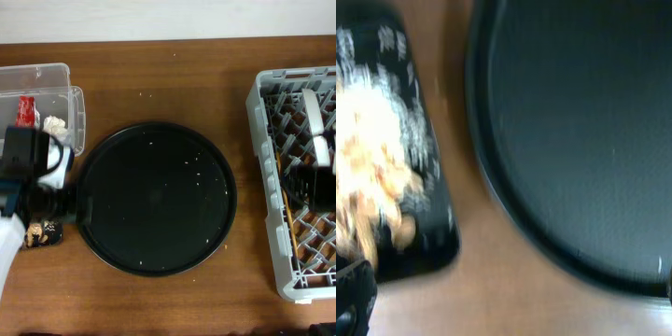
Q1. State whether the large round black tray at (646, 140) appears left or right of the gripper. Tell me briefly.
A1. Hmm, right.

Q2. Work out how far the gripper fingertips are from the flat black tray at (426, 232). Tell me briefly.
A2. roughly 16.3 cm

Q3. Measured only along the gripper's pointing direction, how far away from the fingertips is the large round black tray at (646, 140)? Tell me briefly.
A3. Around 15.7 cm forward.

